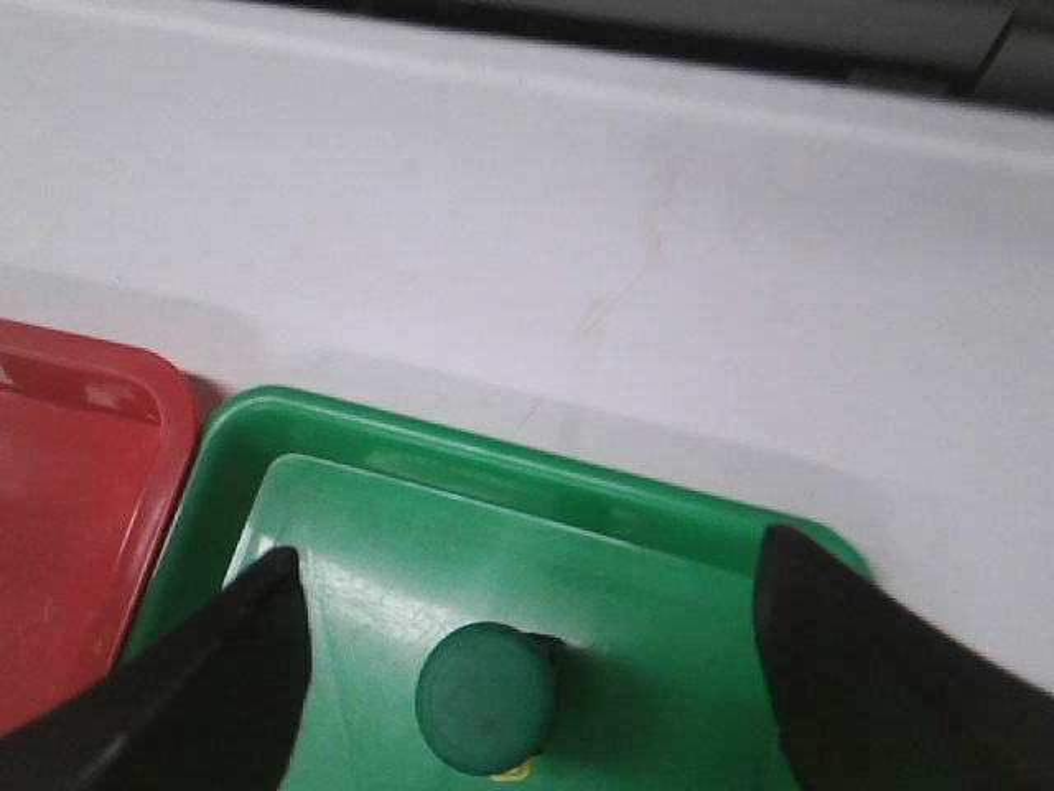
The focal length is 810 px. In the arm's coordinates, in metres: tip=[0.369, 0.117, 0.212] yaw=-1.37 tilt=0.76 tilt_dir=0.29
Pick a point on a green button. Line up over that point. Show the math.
Green button: at (485, 684)
Where the gripper would land: (586, 671)
Error right in the picture ≈ -0.025 m
Error up in the picture ≈ -0.007 m
Picture right, in the arm's axes = (cos(yaw), sin(yaw)) = (cos(-1.37), sin(-1.37)) = (0.199, -0.980)
Picture up, in the arm's axes = (-sin(yaw), cos(yaw)) = (0.980, 0.199)
Move = error right × picture right + error up × picture up = -0.025 × (0.199, -0.980) + (-0.007) × (0.980, 0.199) = (-0.012, 0.023) m
Goal = tip + move = (0.369, 0.117) + (-0.012, 0.023) = (0.357, 0.140) m
Length of the move = √((-0.012)² + 0.023²) = 0.026 m
Lined up before moving (within 0.02 m)? 0.026 ≥ 0.02, so no
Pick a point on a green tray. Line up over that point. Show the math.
Green tray: at (430, 528)
Where the gripper would land: (586, 671)
Error right in the picture ≈ -0.057 m
Error up in the picture ≈ 0.051 m
Picture right, in the arm's axes = (cos(yaw), sin(yaw)) = (cos(-1.37), sin(-1.37)) = (0.199, -0.980)
Picture up, in the arm's axes = (-sin(yaw), cos(yaw)) = (0.980, 0.199)
Move = error right × picture right + error up × picture up = -0.057 × (0.199, -0.980) + 0.051 × (0.980, 0.199) = (0.039, 0.066) m
Goal = tip + move = (0.369, 0.117) + (0.039, 0.066) = (0.408, 0.183) m
Length of the move = √(0.039² + 0.066²) = 0.077 m
Lined up before moving (within 0.02 m)? 0.077 ≥ 0.02, so no
